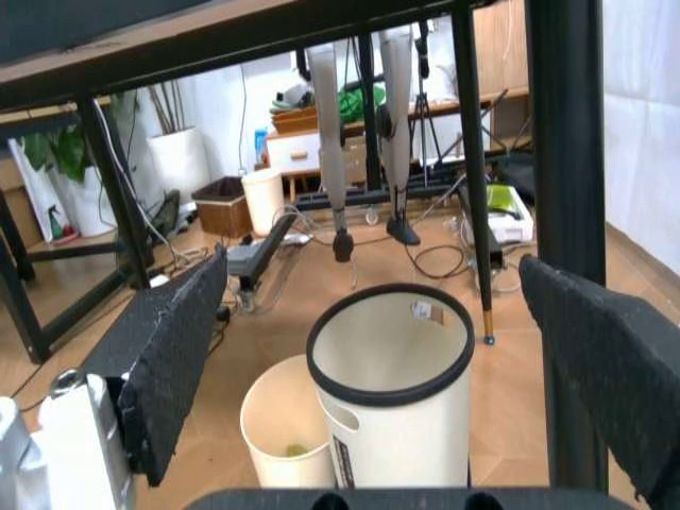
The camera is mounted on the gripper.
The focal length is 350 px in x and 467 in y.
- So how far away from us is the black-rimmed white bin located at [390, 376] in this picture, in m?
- 0.59 meters
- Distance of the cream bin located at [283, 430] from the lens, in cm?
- 77 centimeters
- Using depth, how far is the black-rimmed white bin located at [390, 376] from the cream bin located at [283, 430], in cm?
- 31 centimeters
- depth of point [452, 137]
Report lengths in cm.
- 237 centimeters
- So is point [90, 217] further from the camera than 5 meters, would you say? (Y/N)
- N
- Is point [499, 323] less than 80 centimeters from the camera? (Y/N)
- N
